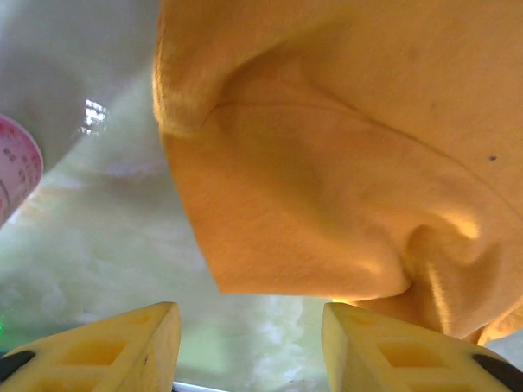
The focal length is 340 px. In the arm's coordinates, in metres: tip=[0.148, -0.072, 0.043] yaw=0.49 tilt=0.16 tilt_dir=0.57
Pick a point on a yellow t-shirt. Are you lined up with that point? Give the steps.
Yellow t-shirt: pixel (341, 123)
Where the gripper would land: (240, 247)
Offset right in the image ≈ 0.033 m
Offset up in the image ≈ 0.040 m
Image right, in the arm's axes = (cos(yaw), sin(yaw)) = (cos(0.49), sin(0.49)) = (0.882, 0.471)
Image up, in the arm's axes = (-sin(yaw), cos(yaw)) = (-0.471, 0.882)
Move = offset right × image right + offset up × image up = 0.033 × (0.882, 0.471) + 0.040 × (-0.471, 0.882) = (0.010, 0.051) m
Goal = tip + move = (0.148, -0.072) + (0.010, 0.051) = (0.158, -0.021) m
Distance to move = √(0.010² + 0.051²) = 0.052 m
Lined up (within 0.02 m)? 0.052 ≥ 0.02, so no
